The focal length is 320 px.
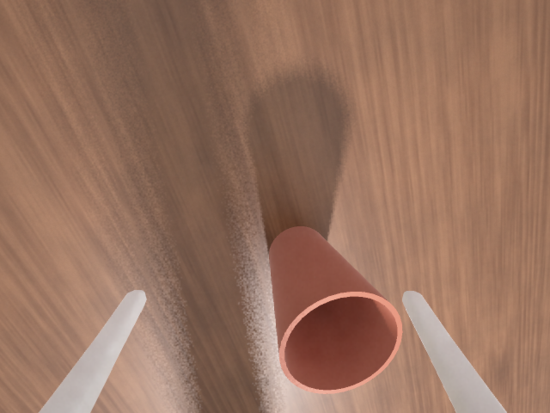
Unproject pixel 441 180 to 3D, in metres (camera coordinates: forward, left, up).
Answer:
(0.277, -0.145, 0.023)

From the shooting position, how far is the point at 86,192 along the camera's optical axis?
0.757 ft

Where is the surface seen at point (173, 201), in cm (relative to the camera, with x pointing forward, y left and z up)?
(24.4, 7.8, 0.4)

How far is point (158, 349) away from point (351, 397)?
0.718 ft

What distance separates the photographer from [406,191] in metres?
0.275

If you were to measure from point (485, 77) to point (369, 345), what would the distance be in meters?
0.224

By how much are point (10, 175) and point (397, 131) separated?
28.3 cm

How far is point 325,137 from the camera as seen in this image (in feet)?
0.807

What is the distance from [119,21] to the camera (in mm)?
198

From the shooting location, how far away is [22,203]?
0.226m

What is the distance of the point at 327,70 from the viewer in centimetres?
22.9

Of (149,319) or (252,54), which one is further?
(149,319)

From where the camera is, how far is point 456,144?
267mm

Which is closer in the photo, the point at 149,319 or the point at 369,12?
the point at 369,12

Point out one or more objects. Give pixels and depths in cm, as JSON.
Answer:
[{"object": "cup", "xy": [334, 328], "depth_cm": 22.9}]

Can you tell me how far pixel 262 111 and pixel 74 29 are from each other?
0.411 feet

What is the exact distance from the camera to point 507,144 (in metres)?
0.276
